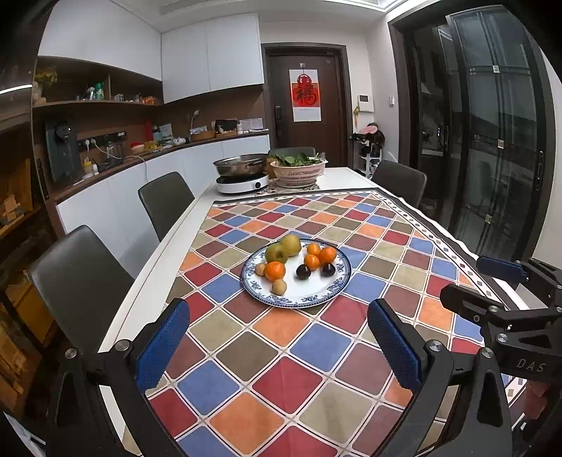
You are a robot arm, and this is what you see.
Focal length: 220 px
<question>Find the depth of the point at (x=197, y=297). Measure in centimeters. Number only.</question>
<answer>38.9</answer>
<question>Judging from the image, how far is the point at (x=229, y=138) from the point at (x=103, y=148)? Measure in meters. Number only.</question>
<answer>1.190</answer>
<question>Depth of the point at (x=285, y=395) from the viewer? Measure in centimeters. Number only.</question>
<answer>21.9</answer>
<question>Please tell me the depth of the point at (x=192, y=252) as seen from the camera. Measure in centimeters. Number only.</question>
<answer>53.6</answer>
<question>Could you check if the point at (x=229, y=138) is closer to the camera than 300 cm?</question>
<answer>Yes.</answer>
